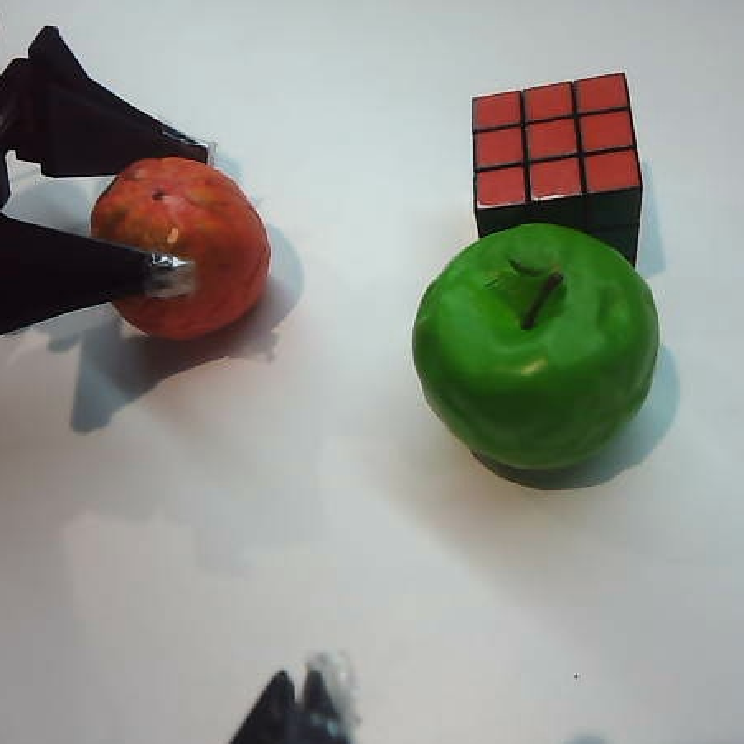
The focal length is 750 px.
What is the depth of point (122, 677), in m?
0.282
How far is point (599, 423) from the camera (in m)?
0.230
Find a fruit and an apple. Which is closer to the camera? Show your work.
Fruit: pixel (170, 205), depth ≈ 29.5 cm
Apple: pixel (536, 329), depth ≈ 22.8 cm
Depths: 22.8 < 29.5
Closer: apple
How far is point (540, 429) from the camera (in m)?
0.229
